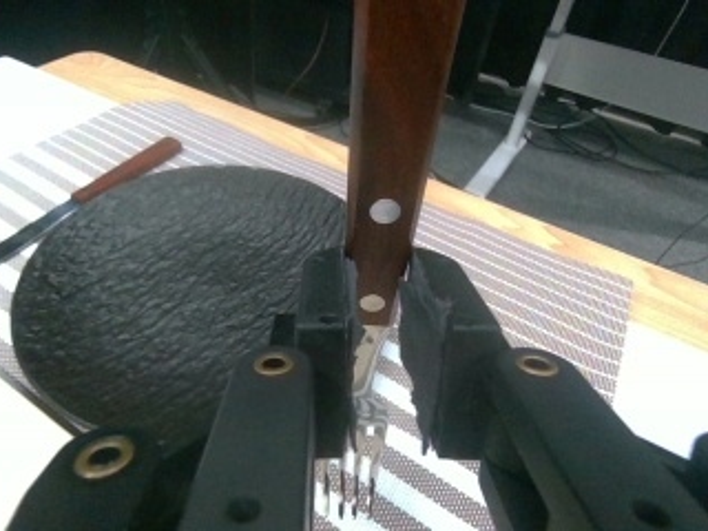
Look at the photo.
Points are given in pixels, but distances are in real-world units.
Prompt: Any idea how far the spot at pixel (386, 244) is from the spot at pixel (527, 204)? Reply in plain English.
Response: A string stretched from the spot at pixel (386, 244) to the spot at pixel (527, 204) would measure 1499 mm.

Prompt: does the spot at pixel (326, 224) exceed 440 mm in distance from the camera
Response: no

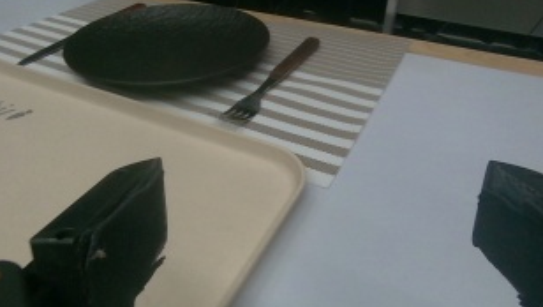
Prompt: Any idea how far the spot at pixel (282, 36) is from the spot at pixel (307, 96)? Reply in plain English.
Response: A string stretched from the spot at pixel (282, 36) to the spot at pixel (307, 96) would measure 148 mm.

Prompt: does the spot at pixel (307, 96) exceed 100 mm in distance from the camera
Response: yes

